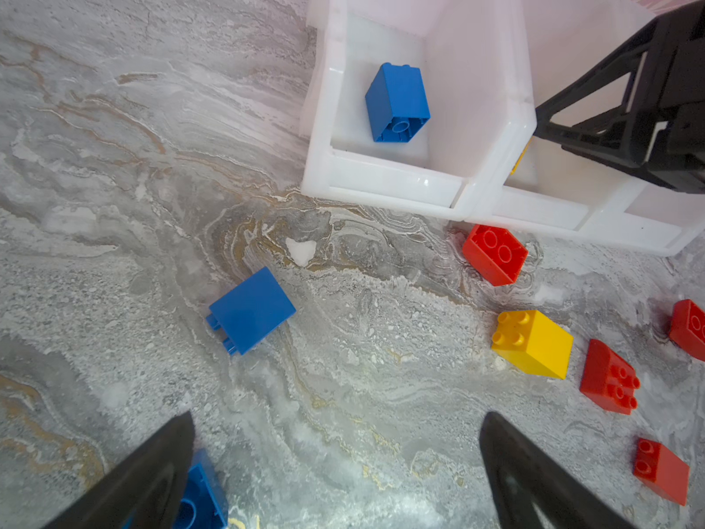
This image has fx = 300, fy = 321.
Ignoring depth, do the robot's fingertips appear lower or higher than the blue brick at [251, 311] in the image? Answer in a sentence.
In the image, the robot's fingertips appear lower than the blue brick at [251, 311].
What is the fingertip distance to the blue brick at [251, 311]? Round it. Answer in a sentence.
From the end effector fingertips to the blue brick at [251, 311] it is 4 in.
